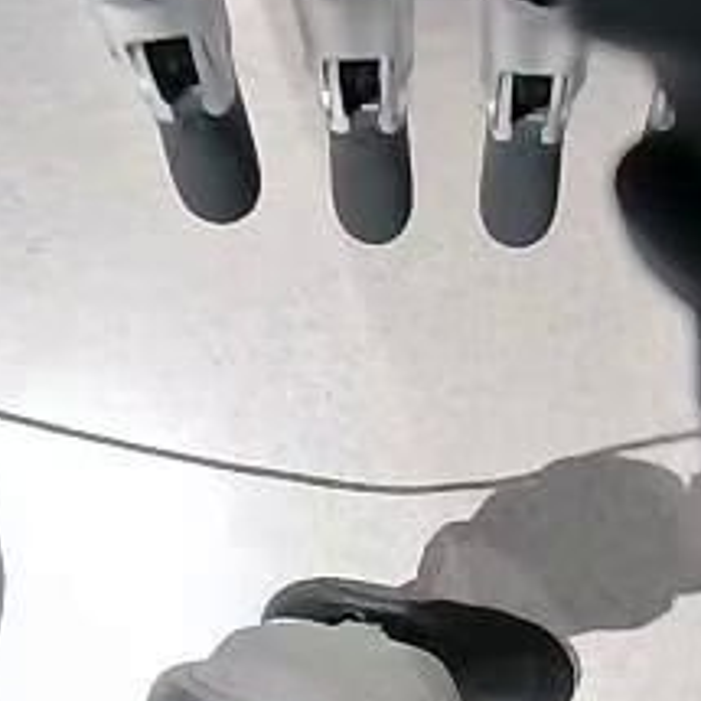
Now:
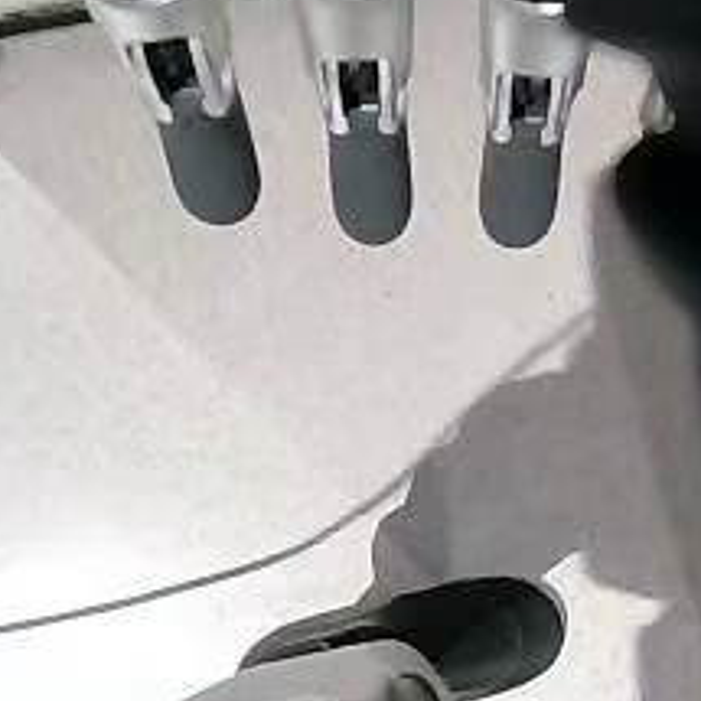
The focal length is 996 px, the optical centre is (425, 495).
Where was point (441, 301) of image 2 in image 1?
[601, 352]
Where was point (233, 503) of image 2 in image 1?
[337, 447]
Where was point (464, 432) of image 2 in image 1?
[568, 477]
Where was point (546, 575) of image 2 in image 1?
[570, 639]
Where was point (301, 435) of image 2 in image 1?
[423, 414]
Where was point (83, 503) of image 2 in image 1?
[209, 387]
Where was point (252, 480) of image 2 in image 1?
[363, 435]
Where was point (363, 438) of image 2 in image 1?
[476, 442]
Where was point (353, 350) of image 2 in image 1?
[503, 360]
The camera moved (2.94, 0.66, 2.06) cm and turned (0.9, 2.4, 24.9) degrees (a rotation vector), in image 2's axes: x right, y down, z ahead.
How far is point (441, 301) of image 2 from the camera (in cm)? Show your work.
Same point in image 1: (601, 352)
Lens distortion: small
With the camera's turn undone = (601, 352) rotated by (-0.9, -2.4, -24.9) degrees = (487, 317)
Disparity in x = 487 - 441 = 46 px
Pixels from centre = 487 - 425 = 62 px
Depth = (focal length * move right - pixels from centre * move ahead) / disparity = (996 * 2.94 - 62 * 2.06) / 46 = (2928.24 - 127.72) / 46 = 2800.52 / 46 = 60.9 cm
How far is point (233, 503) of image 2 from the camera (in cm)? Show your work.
Same point in image 1: (337, 447)
Lens distortion: small
With the camera's turn undone = (337, 447) rotated by (-0.9, -2.4, -24.9) degrees = (287, 513)
Disparity in x = 287 - 233 = 54 px
Pixels from centre = 287 - 425 = -138 px
Depth = (focal length * move right - pixels from centre * move ahead) / disparity = (996 * 2.94 - (-138) * 2.06) / 54 = (2928.24 - (-284.28)) / 54 = 3212.52 / 54 = 59.5 cm
